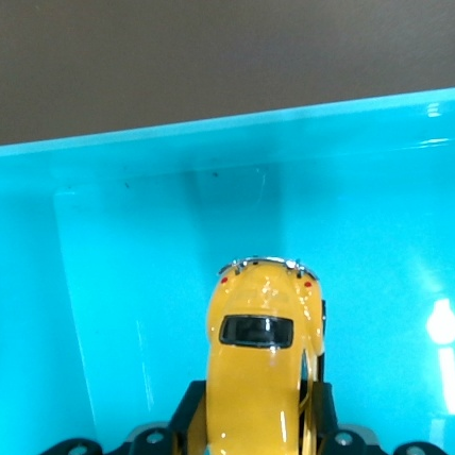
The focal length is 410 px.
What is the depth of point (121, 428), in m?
0.301
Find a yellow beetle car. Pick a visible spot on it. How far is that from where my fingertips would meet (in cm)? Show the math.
Where the fingertips would meet: at (262, 406), depth: about 16.4 cm
Yellow beetle car: at (267, 307), depth: about 15.1 cm
Forward = object depth - fingertip depth = 15.1 - 16.4 = -1.3 cm
Right of the fingertips: about 0.3 cm
Down from the fingertips: about -4.1 cm
Total distance = sqrt(forward^2 + right^2 + down^2) = sqrt((-1.3)^2 + 0.3^2 + (-4.1)^2) = 4.3 cm
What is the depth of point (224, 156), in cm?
22.0
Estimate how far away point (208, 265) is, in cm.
27.0
